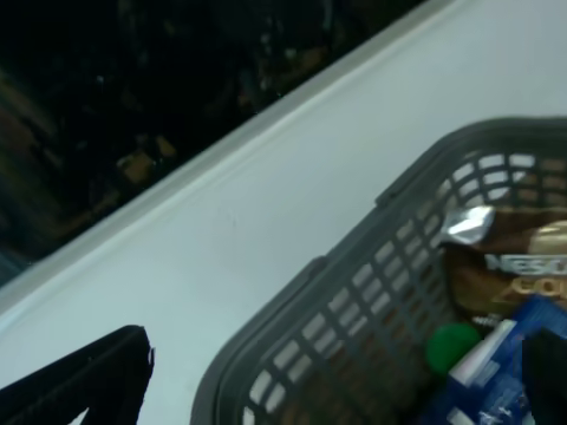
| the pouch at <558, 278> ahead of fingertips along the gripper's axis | 9.2 inches. |
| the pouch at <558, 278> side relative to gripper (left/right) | Right. |
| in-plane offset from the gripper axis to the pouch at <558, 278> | Right 8.5 inches / down 5.8 inches. |
